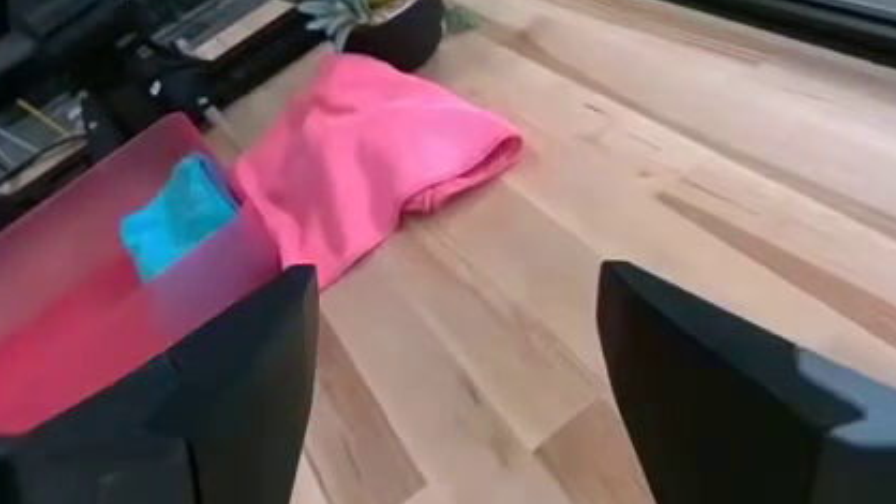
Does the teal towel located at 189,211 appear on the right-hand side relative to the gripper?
no
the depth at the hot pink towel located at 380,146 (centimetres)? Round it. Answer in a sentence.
From where the picture was taken, the hot pink towel located at 380,146 is about 46 cm away.
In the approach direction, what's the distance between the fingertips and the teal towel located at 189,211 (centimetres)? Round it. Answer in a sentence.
Along the gripper's pointing direction, the teal towel located at 189,211 lies ahead of the fingertips by 34 cm.
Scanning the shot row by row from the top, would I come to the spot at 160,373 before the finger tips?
No.
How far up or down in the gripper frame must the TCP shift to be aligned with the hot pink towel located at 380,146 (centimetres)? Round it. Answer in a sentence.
The TCP, moving up or down in the tool frame to center on the hot pink towel located at 380,146, needs to go 9 cm down.
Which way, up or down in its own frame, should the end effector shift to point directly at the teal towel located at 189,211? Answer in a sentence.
In the end effector's frame, pointing straight at the teal towel located at 189,211 requires the gripper to move down.
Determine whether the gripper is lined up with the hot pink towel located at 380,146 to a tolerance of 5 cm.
no
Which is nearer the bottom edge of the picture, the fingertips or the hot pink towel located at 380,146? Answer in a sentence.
The fingertips are nearer the bottom of the picture than the hot pink towel located at 380,146.
